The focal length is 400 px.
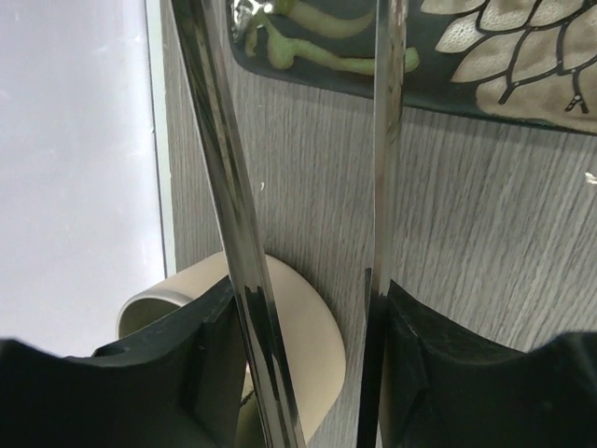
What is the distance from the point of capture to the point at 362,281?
0.201 metres

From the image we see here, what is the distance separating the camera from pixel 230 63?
0.200 metres

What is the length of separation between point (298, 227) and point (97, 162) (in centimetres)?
13.2

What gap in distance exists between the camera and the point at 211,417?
86 millimetres

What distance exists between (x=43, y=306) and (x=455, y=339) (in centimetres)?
25.2

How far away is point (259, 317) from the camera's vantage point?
0.339ft

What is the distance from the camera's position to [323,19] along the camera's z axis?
14.9 centimetres

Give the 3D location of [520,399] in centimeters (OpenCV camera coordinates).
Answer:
(2.4, 1.9, 4.2)

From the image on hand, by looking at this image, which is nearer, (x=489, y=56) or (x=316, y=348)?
(x=489, y=56)

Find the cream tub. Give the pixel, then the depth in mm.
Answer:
(298, 327), 192 mm

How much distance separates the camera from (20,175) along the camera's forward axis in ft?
0.705

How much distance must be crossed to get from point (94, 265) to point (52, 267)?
0.027 meters

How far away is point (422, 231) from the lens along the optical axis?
174 millimetres

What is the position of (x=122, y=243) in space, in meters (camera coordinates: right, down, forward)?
(-0.120, 0.013, 0.280)

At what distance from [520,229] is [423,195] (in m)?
0.040

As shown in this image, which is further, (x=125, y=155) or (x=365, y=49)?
(x=125, y=155)

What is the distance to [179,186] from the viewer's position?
0.829ft

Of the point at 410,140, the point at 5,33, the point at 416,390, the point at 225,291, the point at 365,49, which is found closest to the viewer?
the point at 416,390
